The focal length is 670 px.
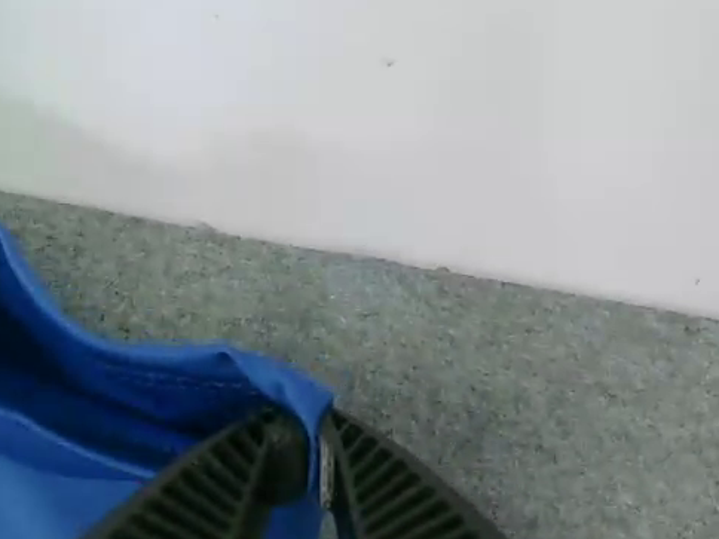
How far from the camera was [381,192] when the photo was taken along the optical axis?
379 mm

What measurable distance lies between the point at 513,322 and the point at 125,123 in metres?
0.240

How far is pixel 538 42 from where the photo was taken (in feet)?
0.993

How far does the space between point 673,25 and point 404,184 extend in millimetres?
148

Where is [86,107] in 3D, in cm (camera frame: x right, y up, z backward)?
(-13.5, 8.0, -33.6)

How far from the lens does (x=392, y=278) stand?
39.3cm

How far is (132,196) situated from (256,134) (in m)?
0.089

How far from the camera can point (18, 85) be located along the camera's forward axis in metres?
0.326

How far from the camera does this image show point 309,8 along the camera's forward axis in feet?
0.960

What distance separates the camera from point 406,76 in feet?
1.045

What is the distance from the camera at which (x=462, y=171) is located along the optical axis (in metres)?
0.365

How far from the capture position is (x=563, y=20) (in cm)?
29.4

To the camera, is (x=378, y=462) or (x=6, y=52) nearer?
(x=378, y=462)

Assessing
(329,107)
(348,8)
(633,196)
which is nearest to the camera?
(348,8)

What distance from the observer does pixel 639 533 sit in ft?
1.106

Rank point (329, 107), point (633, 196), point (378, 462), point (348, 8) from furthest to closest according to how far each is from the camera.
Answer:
point (633, 196)
point (329, 107)
point (348, 8)
point (378, 462)

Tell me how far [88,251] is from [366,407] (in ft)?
0.558

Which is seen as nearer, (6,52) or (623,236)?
(6,52)

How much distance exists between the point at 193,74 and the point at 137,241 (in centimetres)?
10.1

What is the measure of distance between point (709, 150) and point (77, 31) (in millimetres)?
312

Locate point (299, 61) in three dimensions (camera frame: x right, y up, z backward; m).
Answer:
(-0.028, 0.096, -0.314)

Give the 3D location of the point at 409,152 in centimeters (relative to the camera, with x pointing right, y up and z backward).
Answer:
(2.6, 6.2, -35.5)

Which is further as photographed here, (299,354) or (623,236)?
(623,236)
